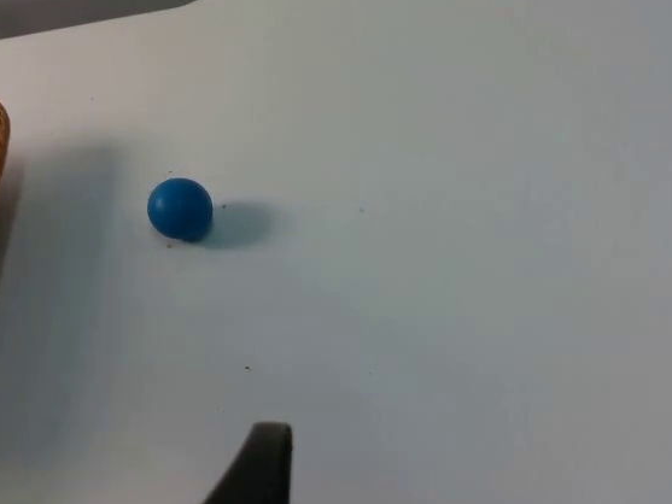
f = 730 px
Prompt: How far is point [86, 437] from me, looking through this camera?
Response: 42.3 cm

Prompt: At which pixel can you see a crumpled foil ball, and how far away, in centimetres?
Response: not in this picture

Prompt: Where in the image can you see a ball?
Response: [179, 207]

